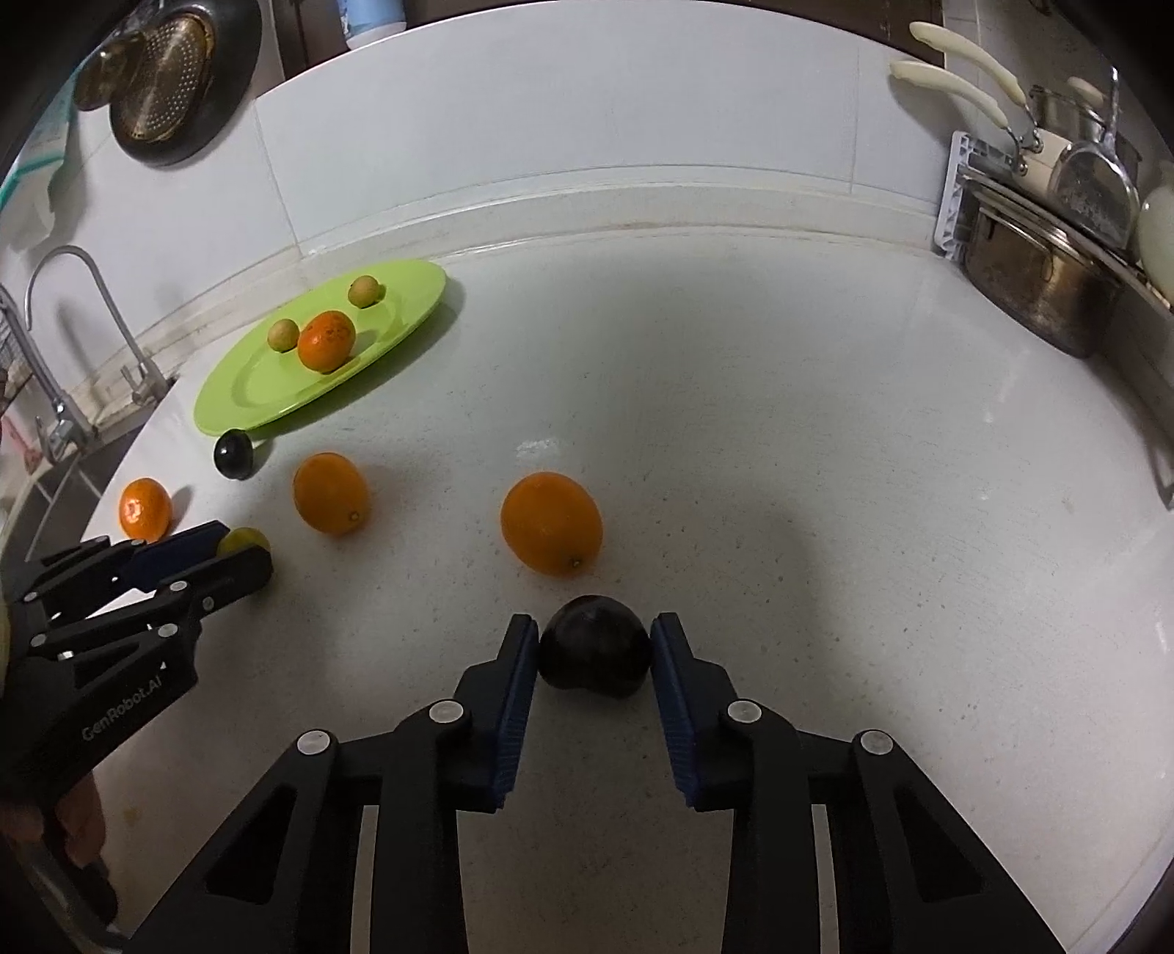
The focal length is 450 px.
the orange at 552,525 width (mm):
34
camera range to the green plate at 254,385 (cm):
25.9
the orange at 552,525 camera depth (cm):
13.4
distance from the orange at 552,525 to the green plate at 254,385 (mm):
286
